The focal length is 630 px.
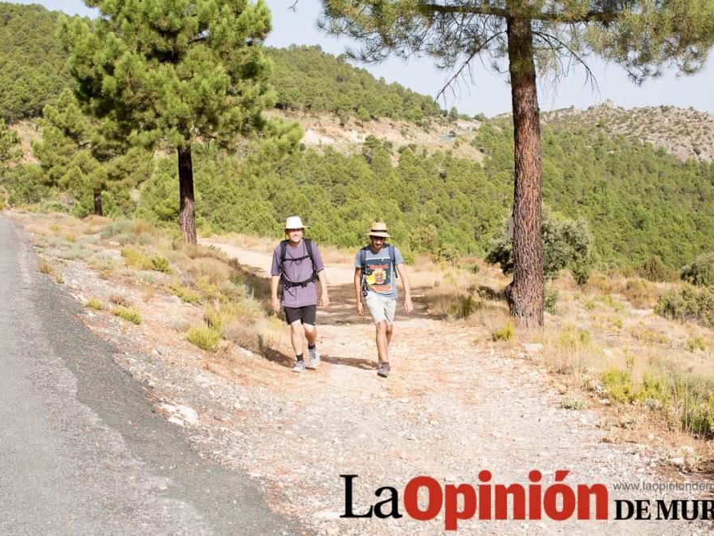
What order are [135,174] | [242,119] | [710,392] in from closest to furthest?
1. [710,392]
2. [242,119]
3. [135,174]

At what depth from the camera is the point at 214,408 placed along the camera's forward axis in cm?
582

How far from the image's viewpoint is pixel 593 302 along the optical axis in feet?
58.4

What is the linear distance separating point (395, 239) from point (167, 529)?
4719cm

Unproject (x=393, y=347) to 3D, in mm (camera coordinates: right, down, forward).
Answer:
(600, 1291, 10188)

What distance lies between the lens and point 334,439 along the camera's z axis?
5.44 meters

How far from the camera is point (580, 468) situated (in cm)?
484

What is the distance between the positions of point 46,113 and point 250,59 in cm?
1857

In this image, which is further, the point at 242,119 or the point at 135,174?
the point at 135,174

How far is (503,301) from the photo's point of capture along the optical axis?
13906 mm

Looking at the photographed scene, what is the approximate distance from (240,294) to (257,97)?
5563 millimetres

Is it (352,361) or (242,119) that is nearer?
(352,361)

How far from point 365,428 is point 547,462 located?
1634mm

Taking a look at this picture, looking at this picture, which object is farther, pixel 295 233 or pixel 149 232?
pixel 149 232

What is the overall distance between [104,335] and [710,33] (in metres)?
9.23

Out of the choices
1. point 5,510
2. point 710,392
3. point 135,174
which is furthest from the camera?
point 135,174

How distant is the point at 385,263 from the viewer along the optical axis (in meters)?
7.73

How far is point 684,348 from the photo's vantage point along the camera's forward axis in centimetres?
1216

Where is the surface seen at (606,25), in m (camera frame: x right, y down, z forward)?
(3.78, -3.67, 9.45)

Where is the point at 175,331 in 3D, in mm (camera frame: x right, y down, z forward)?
(-2357, 824, 8192)

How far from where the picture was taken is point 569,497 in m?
4.36

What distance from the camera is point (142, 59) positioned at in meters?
14.1

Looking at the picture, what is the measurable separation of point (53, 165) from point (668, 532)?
3090 centimetres
